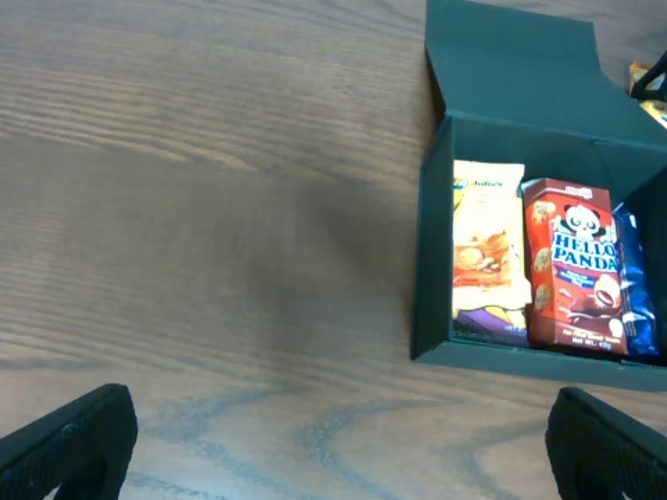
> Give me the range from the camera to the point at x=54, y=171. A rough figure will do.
39 centimeters or so.
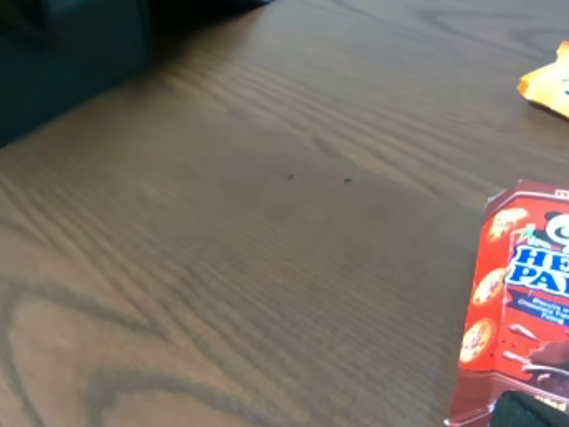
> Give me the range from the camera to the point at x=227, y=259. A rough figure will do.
32 centimeters or so.
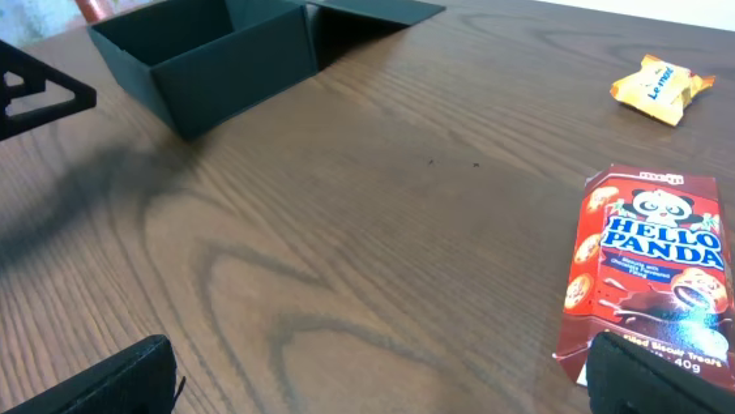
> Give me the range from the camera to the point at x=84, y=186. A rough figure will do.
41 centimeters or so.
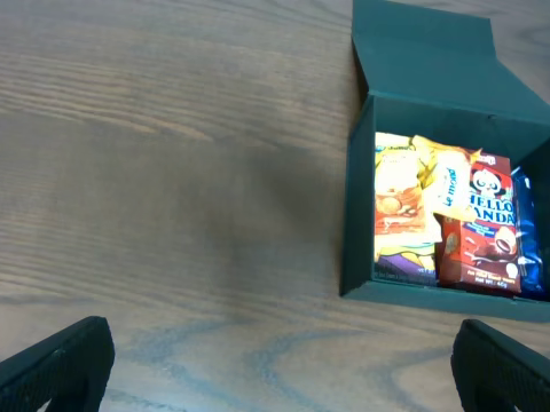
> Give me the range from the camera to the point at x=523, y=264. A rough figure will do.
35 centimeters or so.
